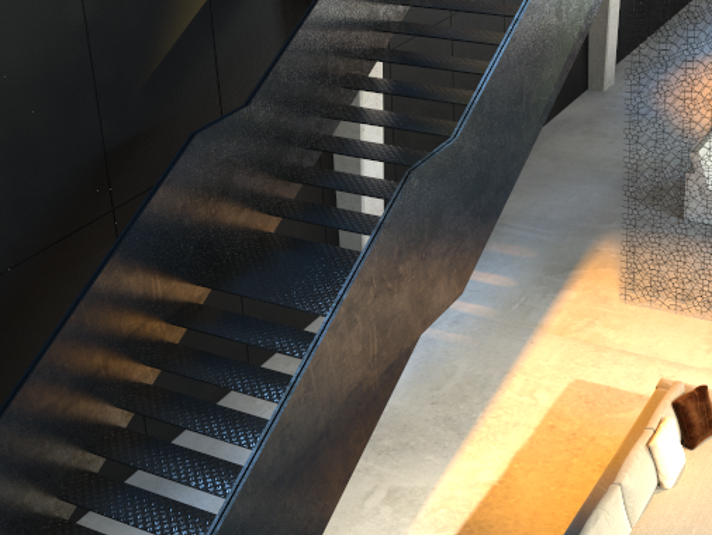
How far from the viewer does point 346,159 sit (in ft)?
39.2

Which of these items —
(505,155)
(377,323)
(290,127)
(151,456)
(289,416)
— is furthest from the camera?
(290,127)

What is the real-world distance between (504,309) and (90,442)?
5.12 meters

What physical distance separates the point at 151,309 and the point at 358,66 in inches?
118

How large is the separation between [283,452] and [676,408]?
143 inches

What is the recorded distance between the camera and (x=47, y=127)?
8.65m

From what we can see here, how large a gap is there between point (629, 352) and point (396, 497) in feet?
9.57

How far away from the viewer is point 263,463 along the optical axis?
22.8ft

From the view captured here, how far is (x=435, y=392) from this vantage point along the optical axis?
11072 millimetres

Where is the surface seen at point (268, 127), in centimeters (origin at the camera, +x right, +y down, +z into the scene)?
(-67, -107, 940)

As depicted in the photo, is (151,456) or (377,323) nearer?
(377,323)

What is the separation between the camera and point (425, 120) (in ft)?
32.6

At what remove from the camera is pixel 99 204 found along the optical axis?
365 inches

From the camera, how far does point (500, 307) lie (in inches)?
485

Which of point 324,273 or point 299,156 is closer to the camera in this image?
point 324,273

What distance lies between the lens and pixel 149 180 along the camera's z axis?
972cm

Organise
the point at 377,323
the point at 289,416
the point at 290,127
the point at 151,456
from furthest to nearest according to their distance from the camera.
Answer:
the point at 290,127
the point at 151,456
the point at 377,323
the point at 289,416

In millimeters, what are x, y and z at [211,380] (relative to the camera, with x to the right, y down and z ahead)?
(-965, 751, 8482)

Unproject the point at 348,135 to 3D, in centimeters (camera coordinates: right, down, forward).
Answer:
(-7, -127, 1182)

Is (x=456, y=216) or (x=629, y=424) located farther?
(x=629, y=424)

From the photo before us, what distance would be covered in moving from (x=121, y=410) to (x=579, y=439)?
12.7ft

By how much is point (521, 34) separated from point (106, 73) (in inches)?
120

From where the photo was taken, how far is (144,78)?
9410 millimetres
